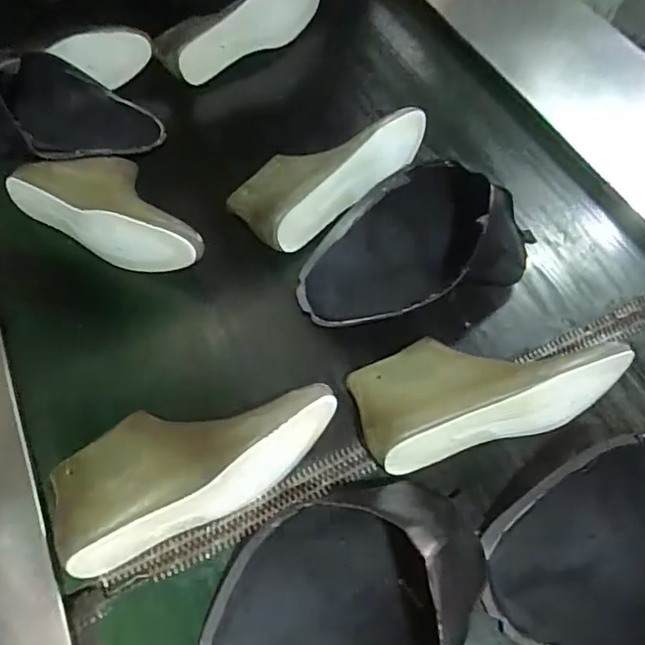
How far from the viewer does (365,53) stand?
0.91 metres

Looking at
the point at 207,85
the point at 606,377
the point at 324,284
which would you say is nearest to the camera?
the point at 606,377

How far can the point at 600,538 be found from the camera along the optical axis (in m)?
0.53

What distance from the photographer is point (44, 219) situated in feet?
2.40

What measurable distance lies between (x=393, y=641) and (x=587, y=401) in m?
0.30

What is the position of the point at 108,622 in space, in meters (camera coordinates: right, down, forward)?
(-0.201, 0.282, 0.519)

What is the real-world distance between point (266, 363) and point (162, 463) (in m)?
0.26

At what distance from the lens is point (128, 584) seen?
20.90 inches

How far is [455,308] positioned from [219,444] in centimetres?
33.6

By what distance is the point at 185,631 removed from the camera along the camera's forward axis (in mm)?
515

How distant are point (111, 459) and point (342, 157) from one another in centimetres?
44.4

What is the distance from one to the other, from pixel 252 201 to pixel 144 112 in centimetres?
32.8

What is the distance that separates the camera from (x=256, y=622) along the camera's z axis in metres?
0.51

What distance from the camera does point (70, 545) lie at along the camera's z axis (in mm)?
487

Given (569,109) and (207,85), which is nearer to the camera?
(207,85)

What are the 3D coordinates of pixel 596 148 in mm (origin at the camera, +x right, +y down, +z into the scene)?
(612, -388, 1225)

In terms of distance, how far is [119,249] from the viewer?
26.84 inches

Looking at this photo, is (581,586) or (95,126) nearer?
(581,586)

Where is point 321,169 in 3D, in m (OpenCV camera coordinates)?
(-0.002, -0.197, 0.708)

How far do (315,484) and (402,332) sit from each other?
0.23m

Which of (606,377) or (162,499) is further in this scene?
(606,377)

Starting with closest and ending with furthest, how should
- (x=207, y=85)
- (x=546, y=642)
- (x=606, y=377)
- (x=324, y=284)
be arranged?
(x=546, y=642)
(x=606, y=377)
(x=324, y=284)
(x=207, y=85)

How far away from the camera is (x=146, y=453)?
0.53m
